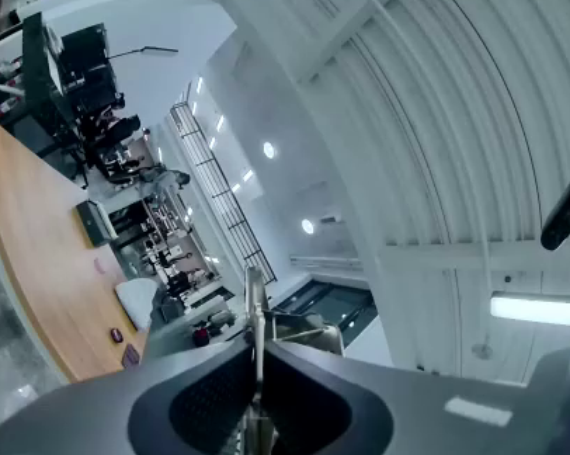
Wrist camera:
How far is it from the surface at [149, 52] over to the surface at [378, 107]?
7.9 ft
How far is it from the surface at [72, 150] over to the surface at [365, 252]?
13.3 ft
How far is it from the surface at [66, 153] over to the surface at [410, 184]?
13.5 ft
